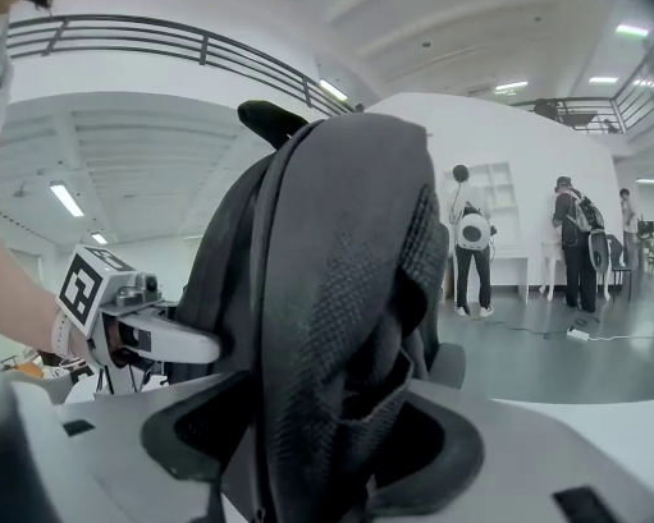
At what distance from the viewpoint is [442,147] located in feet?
7.59

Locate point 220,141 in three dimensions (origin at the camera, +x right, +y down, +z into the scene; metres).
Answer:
(-1.094, -1.290, 1.690)

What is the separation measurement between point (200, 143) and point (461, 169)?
2.73 m

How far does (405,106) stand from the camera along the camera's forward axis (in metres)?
2.46

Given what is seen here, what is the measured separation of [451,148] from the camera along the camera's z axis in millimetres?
2247

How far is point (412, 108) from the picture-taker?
94.47 inches

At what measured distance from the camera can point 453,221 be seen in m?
1.92

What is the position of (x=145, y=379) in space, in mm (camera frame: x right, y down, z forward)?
(-187, 122, 130)

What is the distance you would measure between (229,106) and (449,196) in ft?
8.96

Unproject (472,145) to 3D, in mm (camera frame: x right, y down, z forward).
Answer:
(1966, -1564, 2068)

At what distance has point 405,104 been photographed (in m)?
2.45

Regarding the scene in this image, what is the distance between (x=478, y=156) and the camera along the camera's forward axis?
2068 mm

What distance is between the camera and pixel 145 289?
0.522ft

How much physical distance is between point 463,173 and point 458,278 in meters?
1.14

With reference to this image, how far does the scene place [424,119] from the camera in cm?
235.5
